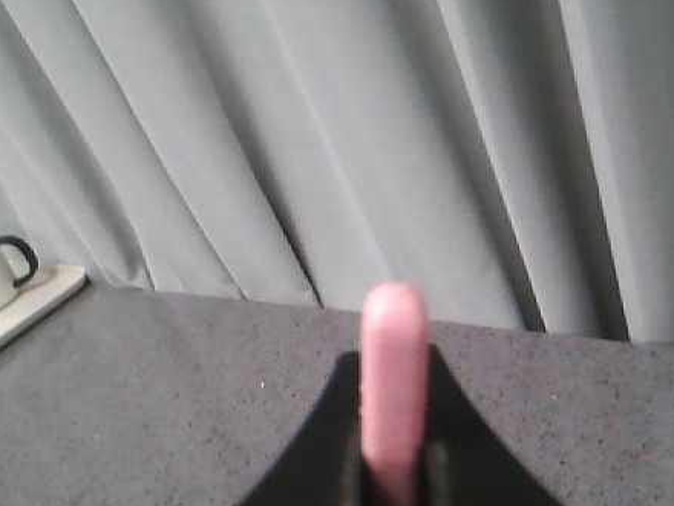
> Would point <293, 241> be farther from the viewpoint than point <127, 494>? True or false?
True.
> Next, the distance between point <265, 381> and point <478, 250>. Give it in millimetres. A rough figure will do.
197
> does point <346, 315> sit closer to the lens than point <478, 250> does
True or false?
False.
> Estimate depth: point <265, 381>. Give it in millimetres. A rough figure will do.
603
